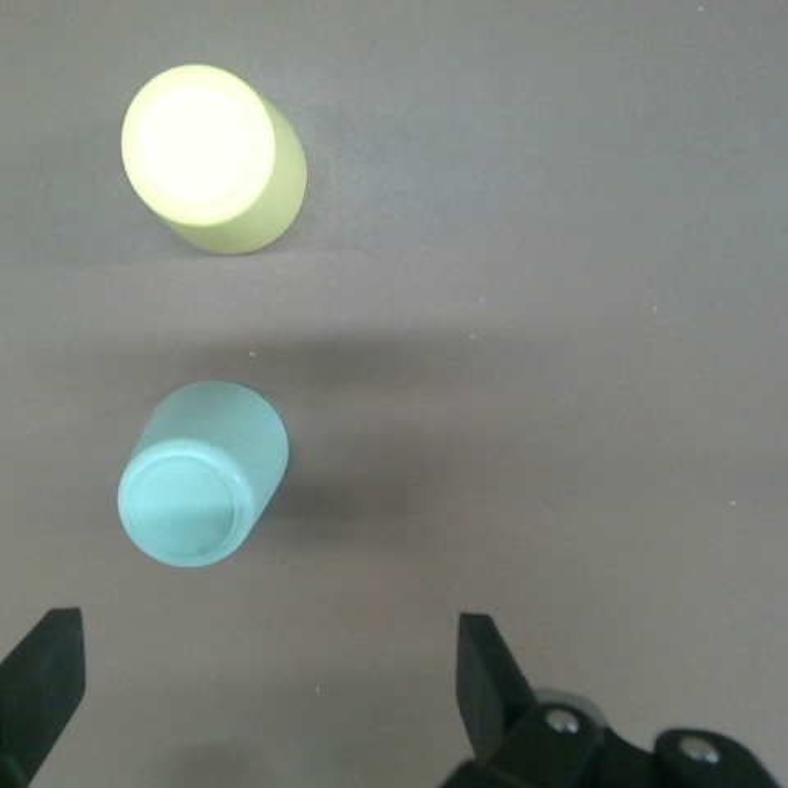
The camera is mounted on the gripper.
### Sideways and up-down adjustment to point the claw at the mint cup at 202,476?
0.035 m left; 0.017 m up

### How far does the hand need to go straight ahead to be even with the mint cup at 202,476?
~0.094 m

